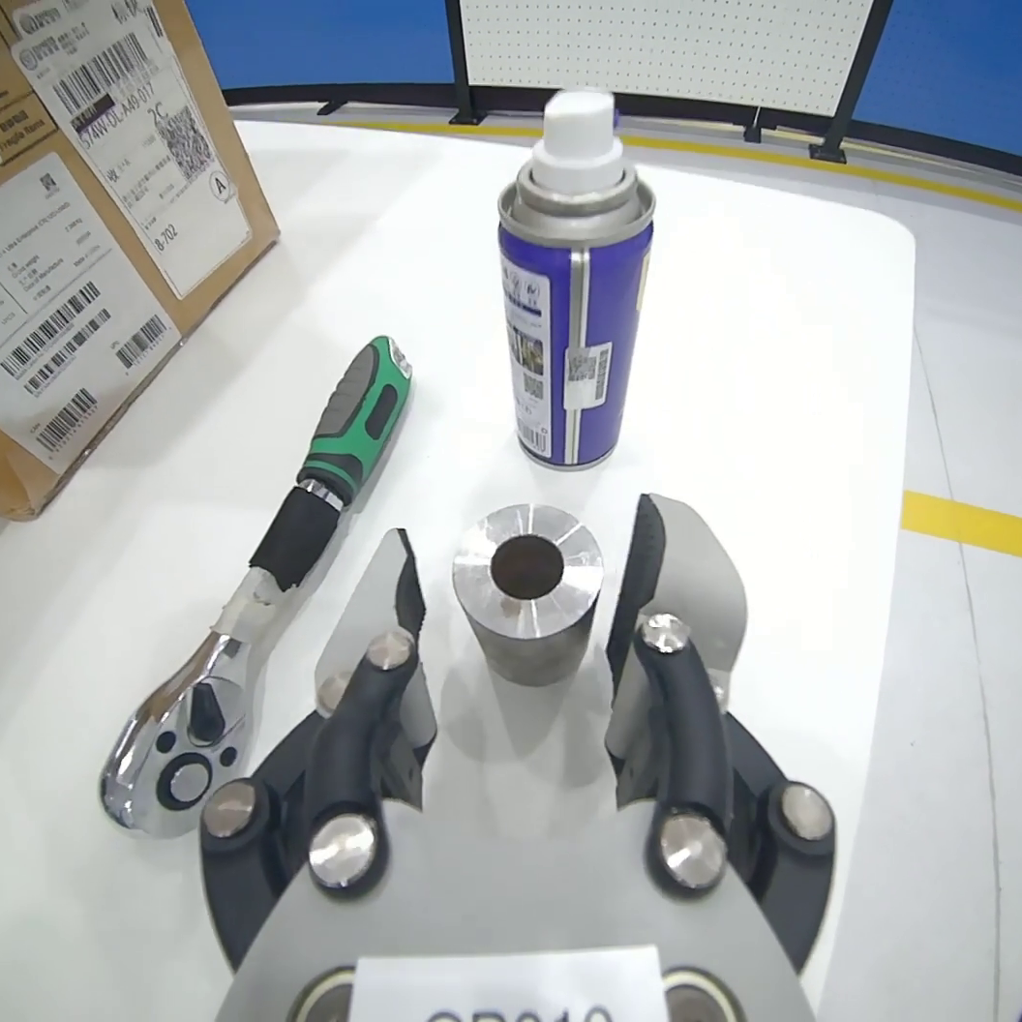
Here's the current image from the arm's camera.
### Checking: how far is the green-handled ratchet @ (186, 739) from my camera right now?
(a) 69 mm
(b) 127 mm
b

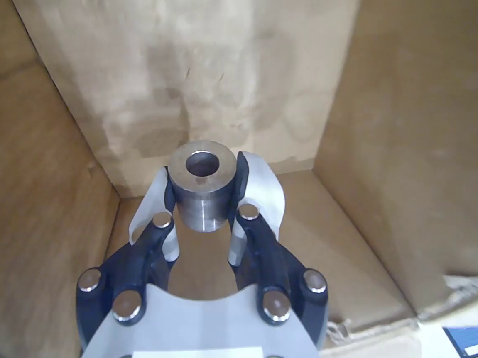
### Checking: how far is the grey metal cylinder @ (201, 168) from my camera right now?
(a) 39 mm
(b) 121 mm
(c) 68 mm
b

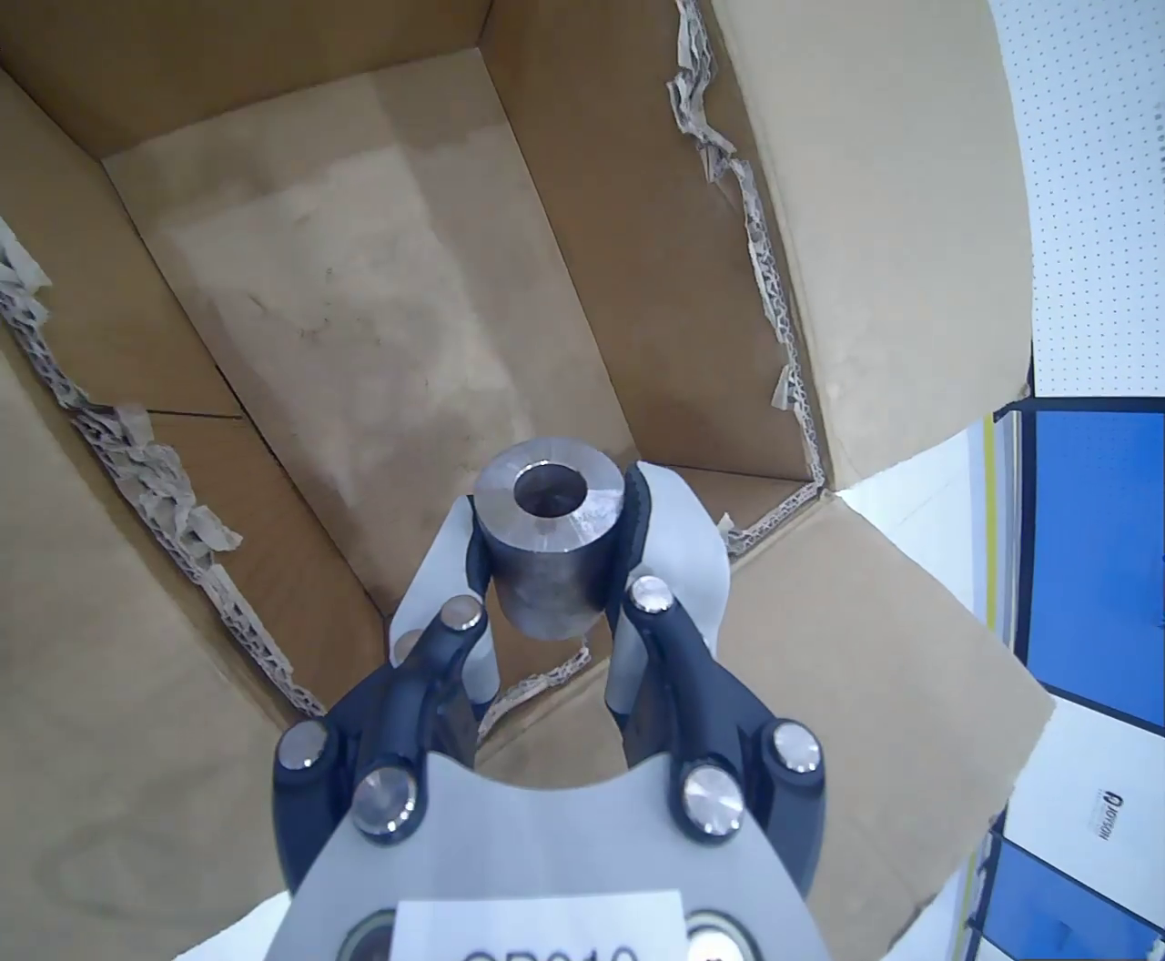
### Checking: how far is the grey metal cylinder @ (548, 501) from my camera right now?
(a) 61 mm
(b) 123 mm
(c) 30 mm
b

